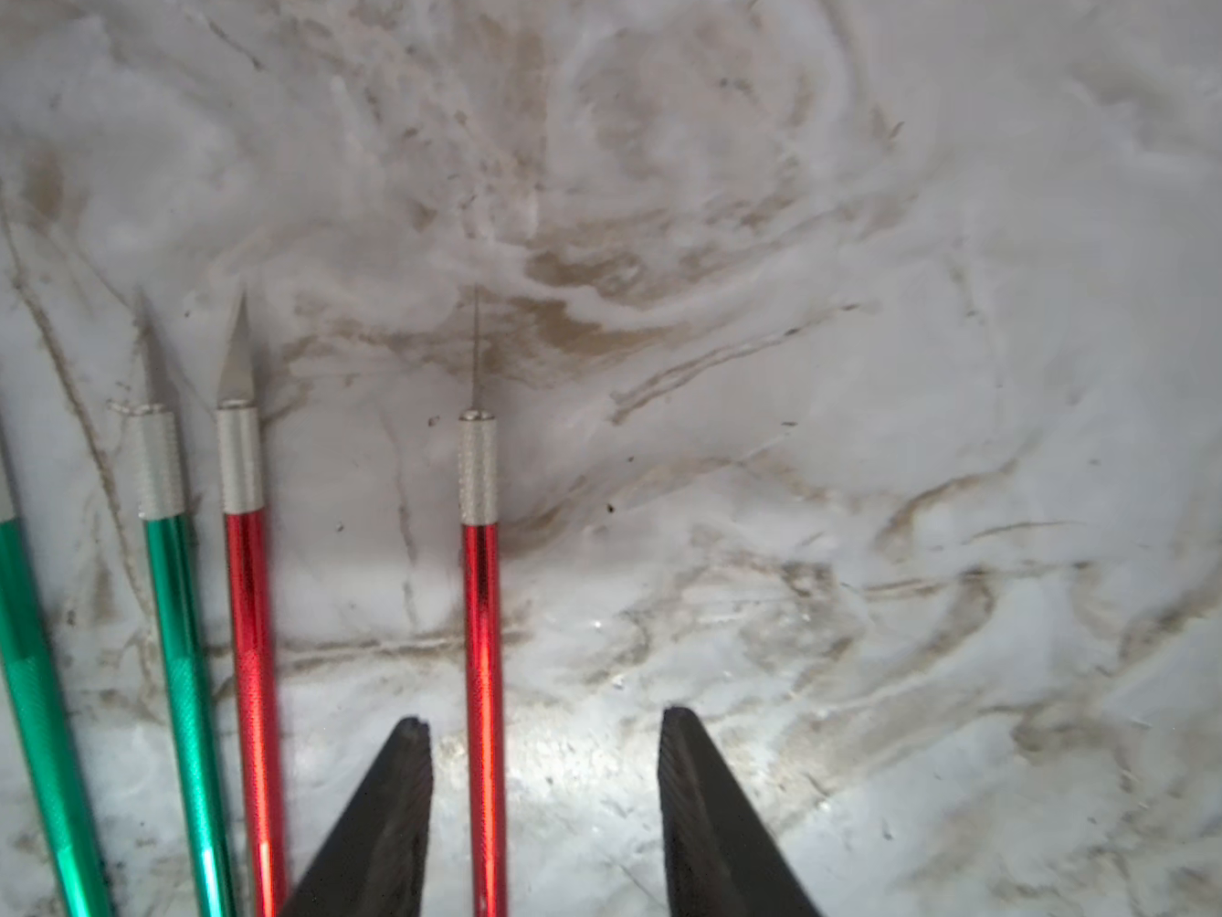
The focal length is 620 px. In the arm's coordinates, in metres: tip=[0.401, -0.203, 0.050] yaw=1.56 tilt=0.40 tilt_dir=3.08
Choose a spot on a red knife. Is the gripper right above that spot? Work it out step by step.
Red knife: at (483, 588)
Going straight down, the gripper lands at: (533, 636)
Gap right in the picture ~ -0.010 m
Gap up in the picture ~ 0.011 m
Picture right, in the arm's axes = (cos(yaw), sin(yaw)) = (cos(1.56), sin(1.56)) = (0.011, 1.000)
Picture up, in the arm's axes = (-sin(yaw), cos(yaw)) = (-1.000, 0.011)
Move = gap right * picture right + gap up * picture up = -0.010 * (0.011, 1.000) + 0.011 * (-1.000, 0.011) = (-0.011, -0.010) m
New position = tip + move = (0.401, -0.203) + (-0.011, -0.010) = (0.390, -0.213) m
Length of the move = sqrt((-0.011)**2 + (-0.010)**2) = 0.015 m
Lined up (within 0.02 m)? 0.015 < 0.02, so yes
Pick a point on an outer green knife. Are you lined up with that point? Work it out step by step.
Outer green knife: at (13, 636)
Going straight down, the gripper lands at: (533, 636)
Gap right in the picture ~ -0.107 m
Gap up in the picture ~ 0.003 m
Picture right, in the arm's axes = (cos(yaw), sin(yaw)) = (cos(1.56), sin(1.56)) = (0.011, 1.000)
Picture up, in the arm's axes = (-sin(yaw), cos(yaw)) = (-1.000, 0.011)
Move = gap right * picture right + gap up * picture up = -0.107 * (0.011, 1.000) + 0.003 * (-1.000, 0.011) = (-0.004, -0.107) m
New position = tip + move = (0.401, -0.203) + (-0.004, -0.107) = (0.397, -0.310) m
Length of the move = sqrt((-0.004)**2 + (-0.107)**2) = 0.107 m
Lined up (within 0.02 m)? 0.107 >= 0.02, so no
